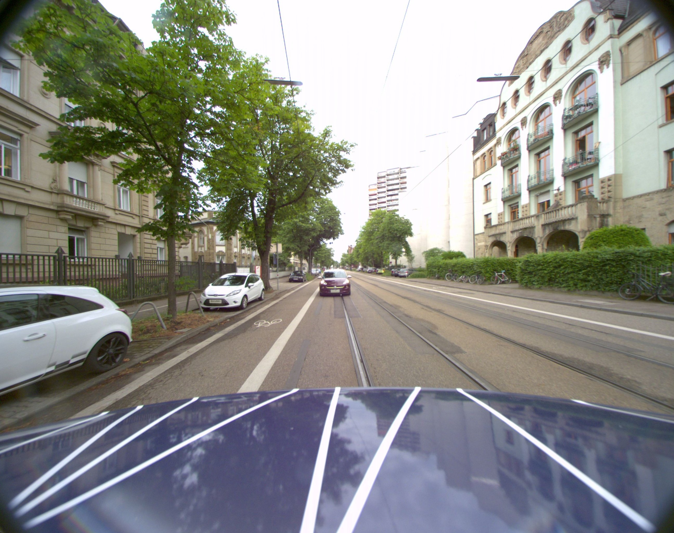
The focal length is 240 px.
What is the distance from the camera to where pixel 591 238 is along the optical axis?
11553 mm

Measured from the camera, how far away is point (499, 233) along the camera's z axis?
22.0 meters

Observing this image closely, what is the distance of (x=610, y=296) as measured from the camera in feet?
32.0

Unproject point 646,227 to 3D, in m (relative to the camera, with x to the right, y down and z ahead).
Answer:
(17.17, -2.31, 13.19)

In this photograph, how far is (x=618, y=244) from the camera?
10617mm

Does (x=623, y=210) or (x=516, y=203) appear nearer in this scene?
(x=623, y=210)

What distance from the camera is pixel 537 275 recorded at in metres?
13.3

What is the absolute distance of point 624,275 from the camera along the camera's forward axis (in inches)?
367

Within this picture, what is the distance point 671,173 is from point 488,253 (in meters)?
11.9

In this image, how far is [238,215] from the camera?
13.8 m

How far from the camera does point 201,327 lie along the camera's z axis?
6.82 metres

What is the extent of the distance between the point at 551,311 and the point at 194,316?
486 inches

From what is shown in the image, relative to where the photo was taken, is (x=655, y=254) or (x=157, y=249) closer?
(x=655, y=254)

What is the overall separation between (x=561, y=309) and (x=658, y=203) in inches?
431

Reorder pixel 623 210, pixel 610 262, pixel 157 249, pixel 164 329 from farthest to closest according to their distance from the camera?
pixel 157 249 > pixel 623 210 > pixel 610 262 > pixel 164 329

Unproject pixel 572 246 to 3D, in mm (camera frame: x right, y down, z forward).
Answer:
(17115, -1630, 17276)

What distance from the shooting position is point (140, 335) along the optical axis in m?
5.55

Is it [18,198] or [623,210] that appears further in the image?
[623,210]

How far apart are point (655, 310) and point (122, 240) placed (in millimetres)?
28313

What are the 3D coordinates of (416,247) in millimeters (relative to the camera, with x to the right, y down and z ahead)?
(18810, -5168, 57144)

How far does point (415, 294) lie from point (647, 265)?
351 inches

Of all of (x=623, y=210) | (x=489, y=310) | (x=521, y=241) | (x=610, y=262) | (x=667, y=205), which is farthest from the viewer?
(x=521, y=241)

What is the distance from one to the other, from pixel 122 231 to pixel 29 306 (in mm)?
17393
